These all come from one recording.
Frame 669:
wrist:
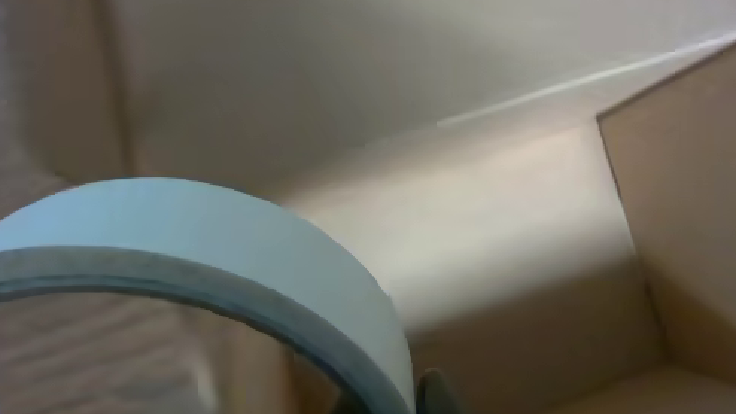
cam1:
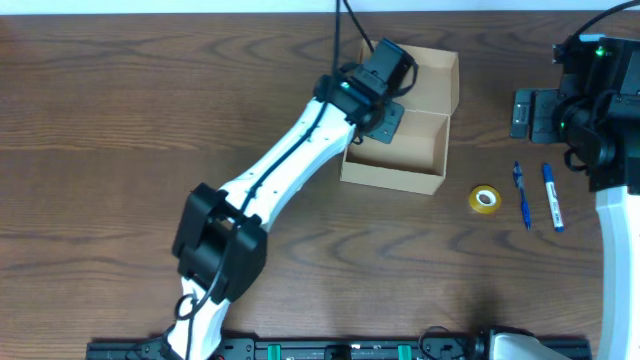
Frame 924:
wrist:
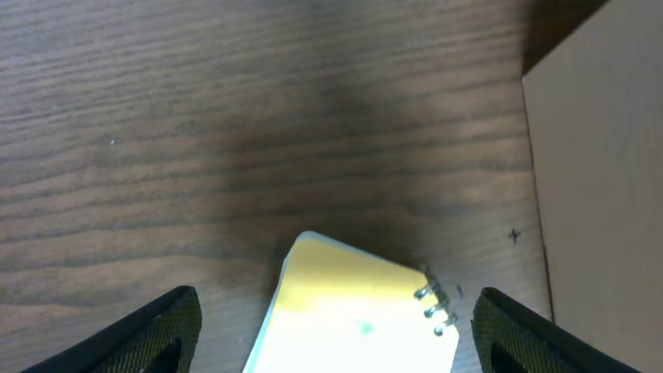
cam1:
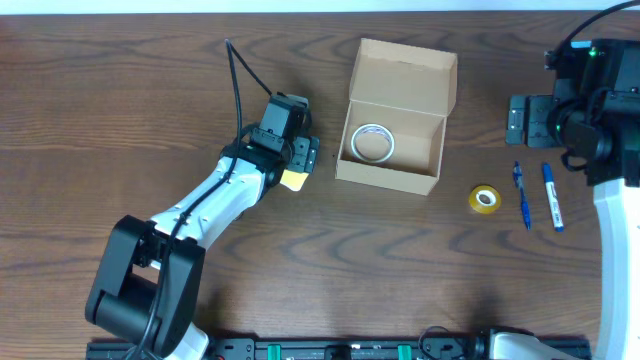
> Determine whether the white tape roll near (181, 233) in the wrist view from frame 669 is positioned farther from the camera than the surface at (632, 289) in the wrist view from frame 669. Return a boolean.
False
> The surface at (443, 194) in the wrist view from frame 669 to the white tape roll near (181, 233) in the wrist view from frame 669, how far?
181 millimeters
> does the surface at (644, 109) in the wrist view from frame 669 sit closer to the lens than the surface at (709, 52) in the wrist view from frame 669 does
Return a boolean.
False
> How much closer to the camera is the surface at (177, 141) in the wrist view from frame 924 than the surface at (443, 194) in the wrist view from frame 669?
61 millimeters
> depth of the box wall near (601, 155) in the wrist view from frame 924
131 millimeters
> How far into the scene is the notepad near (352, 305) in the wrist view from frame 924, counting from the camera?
144 millimeters
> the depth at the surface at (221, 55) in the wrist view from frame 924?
181 millimeters
